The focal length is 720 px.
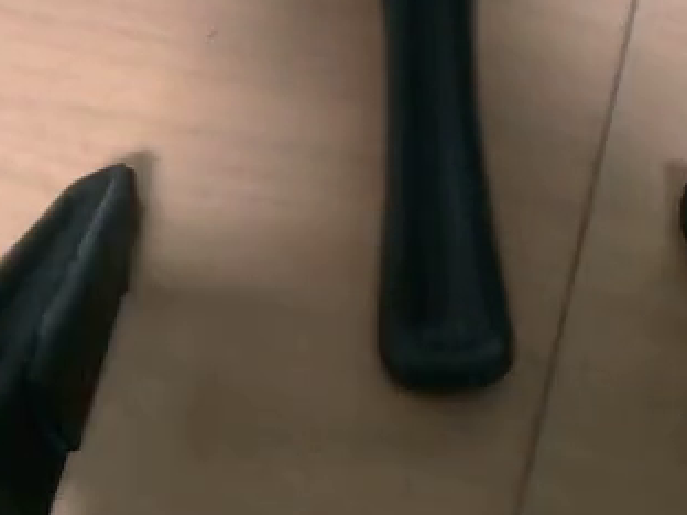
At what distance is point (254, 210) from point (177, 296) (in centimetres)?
2.4

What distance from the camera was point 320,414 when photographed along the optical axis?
0.148 meters

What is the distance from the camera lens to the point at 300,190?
0.154 meters

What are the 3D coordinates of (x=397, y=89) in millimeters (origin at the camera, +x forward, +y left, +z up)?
(150, -11, 36)

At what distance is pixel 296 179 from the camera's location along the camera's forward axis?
154mm

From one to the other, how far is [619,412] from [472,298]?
4.3cm

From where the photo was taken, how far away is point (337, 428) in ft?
0.485

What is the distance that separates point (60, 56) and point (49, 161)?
24 mm

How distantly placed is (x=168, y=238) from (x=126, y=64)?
3.9 centimetres

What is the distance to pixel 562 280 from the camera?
15.0 centimetres

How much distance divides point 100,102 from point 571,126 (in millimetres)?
103

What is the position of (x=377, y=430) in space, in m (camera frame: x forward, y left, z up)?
(0.148, -0.007, -0.035)

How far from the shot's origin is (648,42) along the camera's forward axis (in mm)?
157

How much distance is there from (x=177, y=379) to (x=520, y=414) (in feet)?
0.231

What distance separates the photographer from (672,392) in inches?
5.59

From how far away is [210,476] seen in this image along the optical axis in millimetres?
146

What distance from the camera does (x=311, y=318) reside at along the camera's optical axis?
150mm

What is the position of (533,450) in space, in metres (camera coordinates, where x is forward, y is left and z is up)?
(0.148, -0.039, -0.039)
